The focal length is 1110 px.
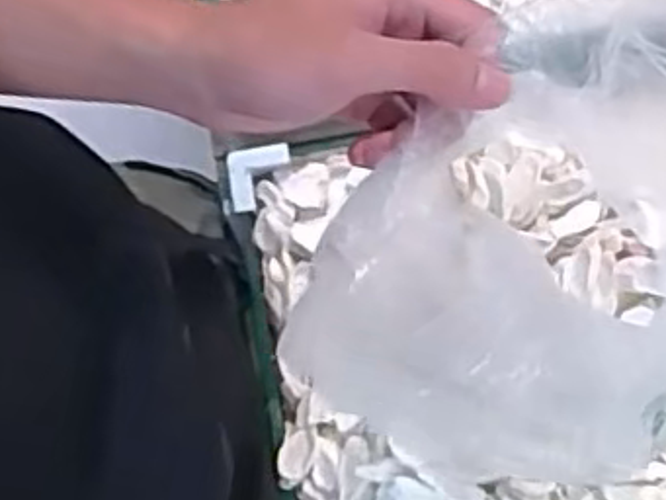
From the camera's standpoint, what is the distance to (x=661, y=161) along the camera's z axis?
67.5 cm

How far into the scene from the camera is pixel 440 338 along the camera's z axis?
644mm

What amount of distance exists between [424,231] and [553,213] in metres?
0.09

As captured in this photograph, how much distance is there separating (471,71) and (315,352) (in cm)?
32.1

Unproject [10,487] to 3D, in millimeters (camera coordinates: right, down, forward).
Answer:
(-106, 78, 380)

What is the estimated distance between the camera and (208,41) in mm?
399

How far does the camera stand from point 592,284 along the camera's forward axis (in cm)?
62.8

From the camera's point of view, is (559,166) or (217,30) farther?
(559,166)

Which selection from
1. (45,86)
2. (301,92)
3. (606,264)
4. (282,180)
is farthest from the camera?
(282,180)

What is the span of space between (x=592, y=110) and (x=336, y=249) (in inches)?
12.67

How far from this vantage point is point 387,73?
0.39 metres

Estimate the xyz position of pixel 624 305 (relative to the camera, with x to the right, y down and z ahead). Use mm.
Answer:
(165, 32, 622)

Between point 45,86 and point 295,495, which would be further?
point 295,495

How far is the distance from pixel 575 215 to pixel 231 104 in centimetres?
29.4

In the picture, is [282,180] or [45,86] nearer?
[45,86]

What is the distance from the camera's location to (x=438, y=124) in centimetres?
40.7

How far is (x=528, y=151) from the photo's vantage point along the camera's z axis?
662 millimetres

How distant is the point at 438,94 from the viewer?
396 millimetres

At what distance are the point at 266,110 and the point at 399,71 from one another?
54 mm

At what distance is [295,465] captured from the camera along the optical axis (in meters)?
0.68

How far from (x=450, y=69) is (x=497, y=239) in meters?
0.23

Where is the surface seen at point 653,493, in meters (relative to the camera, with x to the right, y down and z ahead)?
(0.194, 0.147, 0.667)

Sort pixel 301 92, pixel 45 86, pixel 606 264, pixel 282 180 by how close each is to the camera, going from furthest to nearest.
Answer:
1. pixel 282 180
2. pixel 606 264
3. pixel 45 86
4. pixel 301 92
